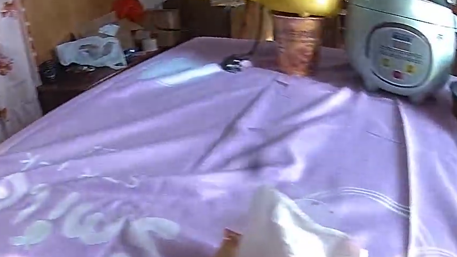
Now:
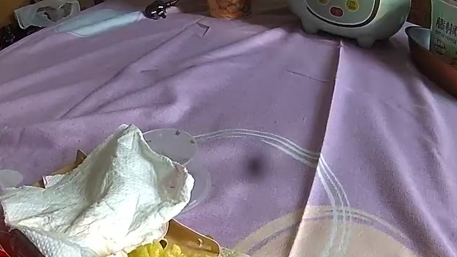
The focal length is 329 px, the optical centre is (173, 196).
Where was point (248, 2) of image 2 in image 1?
[316, 60]
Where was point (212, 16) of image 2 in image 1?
[283, 72]
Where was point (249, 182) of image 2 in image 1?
[368, 231]
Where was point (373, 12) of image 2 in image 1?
[427, 74]
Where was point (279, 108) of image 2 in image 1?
[372, 168]
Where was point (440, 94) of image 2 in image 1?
out of view
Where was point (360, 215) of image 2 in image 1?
[443, 252]
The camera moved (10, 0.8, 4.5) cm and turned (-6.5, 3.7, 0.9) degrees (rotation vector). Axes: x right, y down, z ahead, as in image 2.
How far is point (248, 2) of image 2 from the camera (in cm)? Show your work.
Same point in image 1: (316, 60)
Lens distortion: too large to triangulate
Depth by eye ≈ 46.8 cm
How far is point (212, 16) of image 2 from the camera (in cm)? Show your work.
Same point in image 1: (283, 72)
Lens distortion: too large to triangulate
Depth by eye ≈ 49.4 cm
